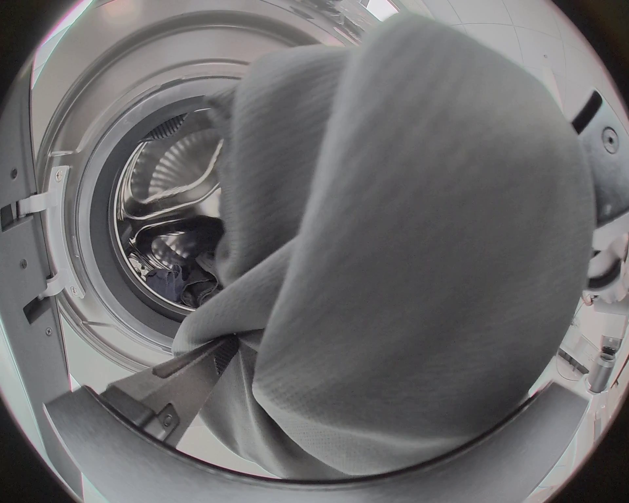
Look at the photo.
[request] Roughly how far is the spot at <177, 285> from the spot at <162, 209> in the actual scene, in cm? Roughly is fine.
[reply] 21
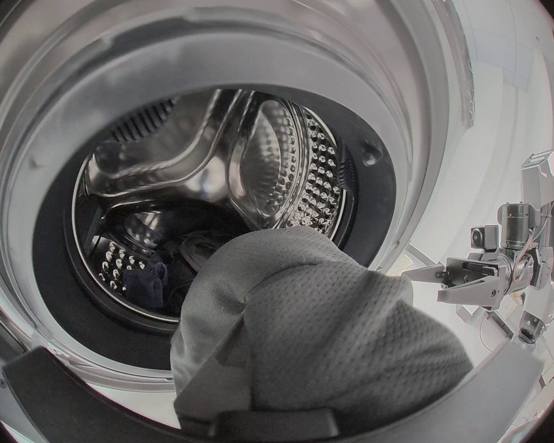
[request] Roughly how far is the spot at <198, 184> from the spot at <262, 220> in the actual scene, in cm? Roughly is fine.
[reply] 18
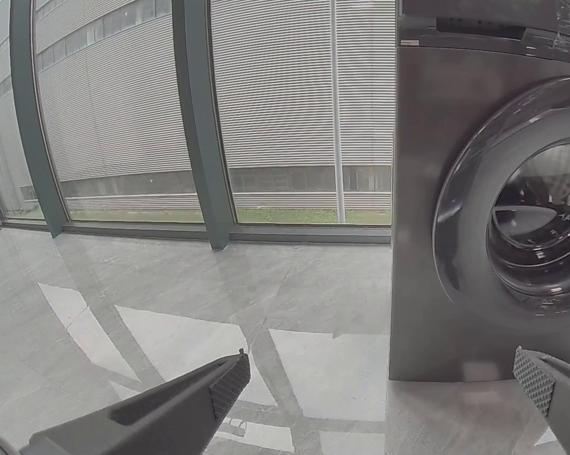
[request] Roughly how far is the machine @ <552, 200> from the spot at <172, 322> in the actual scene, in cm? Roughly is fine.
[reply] 110
